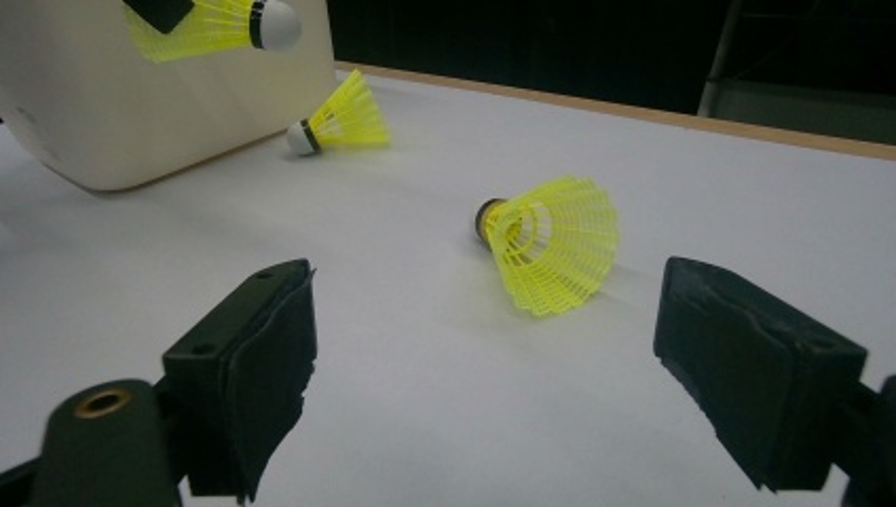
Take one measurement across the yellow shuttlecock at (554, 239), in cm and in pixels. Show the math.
Physical span ≈ 5.9 cm
Edge pixels: (530, 190), (584, 298)
Span in pixels = √((584 − 530)² + (298 − 190)²) = 121 px
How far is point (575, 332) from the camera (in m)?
0.207
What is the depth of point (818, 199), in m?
0.297
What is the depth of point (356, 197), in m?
0.319
